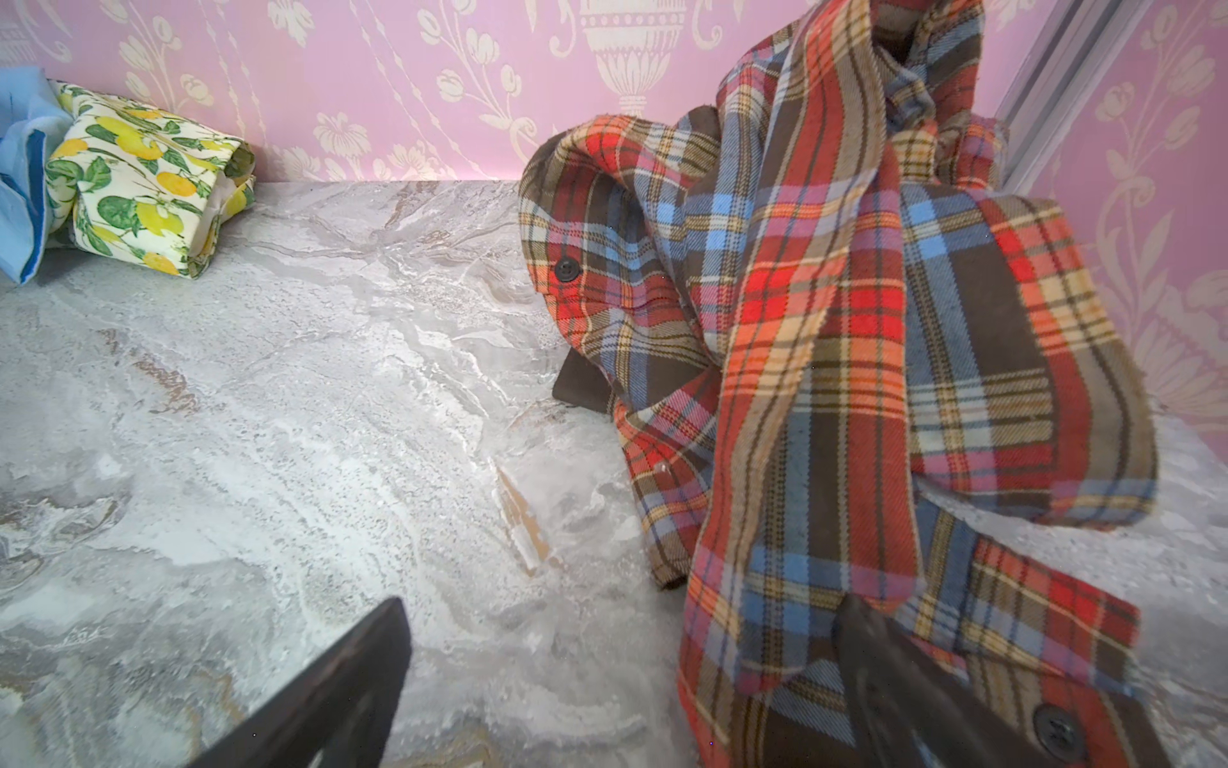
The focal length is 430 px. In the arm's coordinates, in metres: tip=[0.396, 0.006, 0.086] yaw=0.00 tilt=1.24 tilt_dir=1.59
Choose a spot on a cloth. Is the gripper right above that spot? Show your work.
Cloth: at (787, 241)
Where the gripper would land: (619, 693)
Offset right in the image ≈ 0.058 m
Offset up in the image ≈ 0.098 m
Image right, in the arm's axes = (cos(yaw), sin(yaw)) = (cos(0.00), sin(0.00)) = (1.000, 0.000)
Image up, in the arm's axes = (-sin(yaw), cos(yaw)) = (0.000, 1.000)
Move = offset right × image right + offset up × image up = 0.058 × (1.000, 0.000) + 0.098 × (0.000, 1.000) = (0.058, 0.098) m
Target = tip + move = (0.396, 0.006) + (0.058, 0.098) = (0.454, 0.104) m
Length of the move = √(0.058² + 0.098²) = 0.114 m
Lined up (within 0.02 m)? 0.114 ≥ 0.02, so no
